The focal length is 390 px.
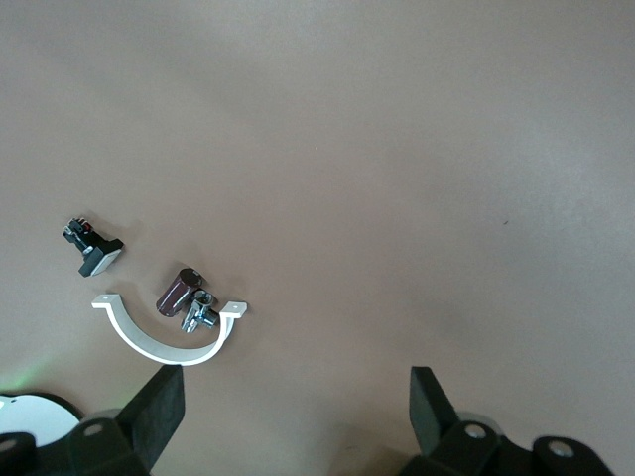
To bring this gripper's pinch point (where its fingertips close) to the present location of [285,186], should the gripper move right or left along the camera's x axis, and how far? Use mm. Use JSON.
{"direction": "left", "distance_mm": 27}

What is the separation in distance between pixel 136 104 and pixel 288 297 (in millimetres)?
264

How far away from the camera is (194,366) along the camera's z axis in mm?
529

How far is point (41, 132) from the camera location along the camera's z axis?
0.418 metres

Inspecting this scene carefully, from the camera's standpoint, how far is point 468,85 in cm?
34.2

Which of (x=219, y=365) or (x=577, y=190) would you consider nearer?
(x=577, y=190)

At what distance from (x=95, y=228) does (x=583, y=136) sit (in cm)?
52.9

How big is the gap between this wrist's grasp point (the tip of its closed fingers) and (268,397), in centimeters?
40.3

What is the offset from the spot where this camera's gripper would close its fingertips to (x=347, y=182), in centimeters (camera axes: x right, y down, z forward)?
(3.8, -12.3, 22.9)

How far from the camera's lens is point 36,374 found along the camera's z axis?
58.1 cm

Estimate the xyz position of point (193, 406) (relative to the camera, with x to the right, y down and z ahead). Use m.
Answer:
(-0.186, 0.241, 0.562)

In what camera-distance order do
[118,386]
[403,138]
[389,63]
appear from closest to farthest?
[389,63] → [403,138] → [118,386]

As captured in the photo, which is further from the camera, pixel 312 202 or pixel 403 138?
pixel 312 202

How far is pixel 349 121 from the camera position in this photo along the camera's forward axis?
1.210 feet

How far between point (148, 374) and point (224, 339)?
0.531 feet

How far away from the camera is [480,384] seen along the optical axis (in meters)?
0.473

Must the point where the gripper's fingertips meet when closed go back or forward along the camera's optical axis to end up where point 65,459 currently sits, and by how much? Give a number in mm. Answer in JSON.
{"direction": "back", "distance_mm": 67}

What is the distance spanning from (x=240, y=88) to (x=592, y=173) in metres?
0.343

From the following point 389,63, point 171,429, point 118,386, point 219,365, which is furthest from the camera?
point 118,386

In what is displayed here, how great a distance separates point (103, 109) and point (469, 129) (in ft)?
1.211

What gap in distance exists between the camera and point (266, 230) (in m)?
0.428

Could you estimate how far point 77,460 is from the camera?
9.2cm

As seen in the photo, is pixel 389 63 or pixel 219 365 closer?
pixel 389 63

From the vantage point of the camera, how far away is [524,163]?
36.2cm

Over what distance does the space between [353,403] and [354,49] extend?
42.6 cm

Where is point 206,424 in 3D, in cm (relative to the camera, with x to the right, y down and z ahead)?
(-17.1, 27.5, 57.5)

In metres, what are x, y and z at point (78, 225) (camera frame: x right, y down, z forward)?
(-0.286, -0.020, 0.451)
